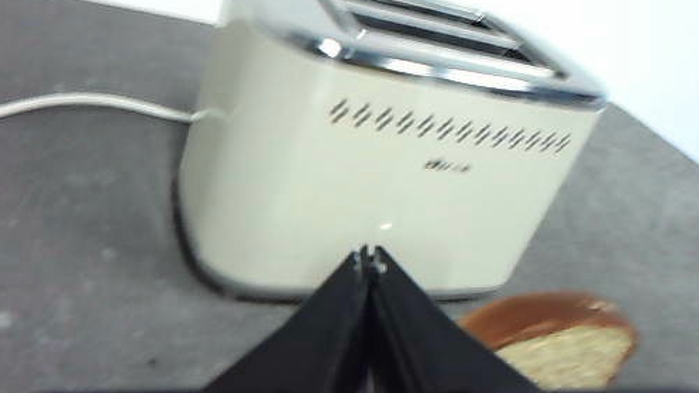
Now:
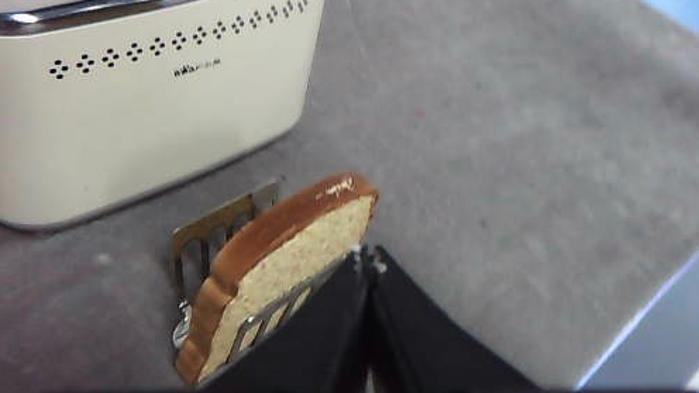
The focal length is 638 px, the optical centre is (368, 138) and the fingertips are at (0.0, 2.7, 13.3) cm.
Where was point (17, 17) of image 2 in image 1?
[325, 46]
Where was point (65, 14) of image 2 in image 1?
[363, 62]
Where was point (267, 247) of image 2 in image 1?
[516, 332]
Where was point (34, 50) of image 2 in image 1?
[326, 84]
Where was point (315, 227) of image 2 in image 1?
[569, 339]
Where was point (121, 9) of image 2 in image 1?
[413, 75]
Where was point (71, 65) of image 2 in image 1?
[348, 113]
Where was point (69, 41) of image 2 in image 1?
[358, 87]
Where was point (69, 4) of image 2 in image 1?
[372, 54]
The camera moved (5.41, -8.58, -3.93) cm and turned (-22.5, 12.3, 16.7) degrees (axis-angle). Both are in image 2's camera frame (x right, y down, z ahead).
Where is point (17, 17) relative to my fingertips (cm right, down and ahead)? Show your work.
In image 1: (325, 46)
Lens distortion: small
With the camera's turn undone = (325, 46) rotated by (22.5, -12.3, -16.7) degrees = (94, -206)
Disparity in y = -206 - 17 = -223 px
Pixels from centre = -206 - 138 = -344 px
Depth = (focal length × move down - pixels from centre × move ahead) / disparity = (638 × (-8.58) - (-344) × (-3.93)) / (-223) = (-5474.04 - 1351.92) / (-223) = -6825.96 / (-223) = 30.6 cm
Right of the camera = (x - centre x) × depth / focal length = (17 - 368) × 30.6 / 638 = -16.8 cm
Down from the camera = (y - centre y) × depth / focal length = (17 - 138) × 30.6 / 638 = -5.8 cm
From the fingertips = (right, down, depth) - fingertips = (-16.8, -5.8, 30.6) - (0.0, 2.7, 13.3) = (-16.8, -8.5, 17.3) cm
Between the fingers? no
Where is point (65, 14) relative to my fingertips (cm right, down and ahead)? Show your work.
In image 1: (363, 62)
Lens distortion: small
With the camera's turn undone = (363, 62) rotated by (22.5, -12.3, -16.7) degrees = (147, -196)
Disparity in y = -196 - 14 = -210 px
Pixels from centre = -196 - 138 = -334 px
Depth = (focal length × move down - pixels from centre × move ahead) / disparity = (638 × (-8.58) - (-334) × (-3.93)) / (-210) = (-5474.04 - 1312.62) / (-210) = -6786.66 / (-210) = 32.3 cm
Right of the camera ≈ -15.2 cm
Down from the camera ≈ -6.2 cm
From the fingertips = (right, down, depth) - fingertips = (-15.2, -6.2, 32.3) - (0.0, 2.7, 13.3) = (-15.2, -8.9, 19.0) cm
Between the fingers? no
